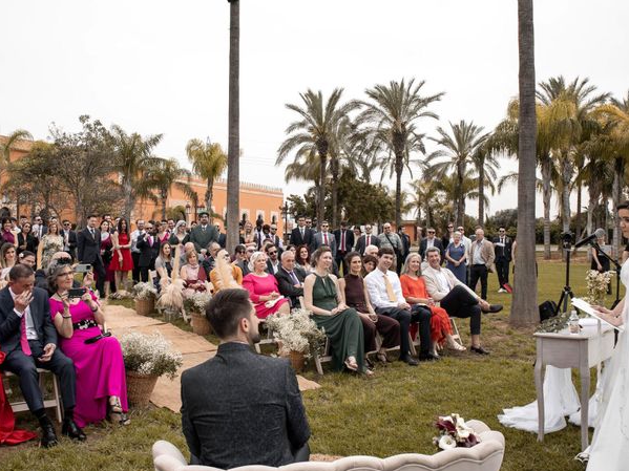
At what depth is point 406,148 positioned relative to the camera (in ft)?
91.1

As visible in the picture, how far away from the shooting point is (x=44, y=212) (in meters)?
31.0

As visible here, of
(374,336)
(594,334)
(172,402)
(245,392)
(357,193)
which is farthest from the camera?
(357,193)

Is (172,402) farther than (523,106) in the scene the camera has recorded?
No

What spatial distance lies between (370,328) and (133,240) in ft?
24.9

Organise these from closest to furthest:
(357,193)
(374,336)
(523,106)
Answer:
(374,336), (523,106), (357,193)

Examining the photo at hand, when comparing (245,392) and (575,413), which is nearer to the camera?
(245,392)

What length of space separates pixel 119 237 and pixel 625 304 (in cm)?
1130

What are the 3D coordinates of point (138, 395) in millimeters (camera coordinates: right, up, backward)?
(-1736, -1581, -5545)

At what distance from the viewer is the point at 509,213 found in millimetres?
64680

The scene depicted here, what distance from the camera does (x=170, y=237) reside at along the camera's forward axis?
12.9 metres

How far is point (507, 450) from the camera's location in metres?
4.57

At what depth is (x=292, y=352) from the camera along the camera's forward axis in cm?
682

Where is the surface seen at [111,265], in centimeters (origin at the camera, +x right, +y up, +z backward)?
(-459, -69, -1276)

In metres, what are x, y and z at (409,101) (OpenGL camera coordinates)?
(4.37, 6.22, -25.99)

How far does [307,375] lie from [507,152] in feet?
80.0

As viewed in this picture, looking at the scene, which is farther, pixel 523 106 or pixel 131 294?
pixel 131 294

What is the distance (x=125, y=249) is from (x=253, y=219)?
1745 inches

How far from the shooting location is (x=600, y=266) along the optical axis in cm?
1099

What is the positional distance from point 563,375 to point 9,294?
5.16m

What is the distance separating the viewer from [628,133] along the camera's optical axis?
26.1 m

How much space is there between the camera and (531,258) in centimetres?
990

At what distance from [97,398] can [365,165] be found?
2659 centimetres
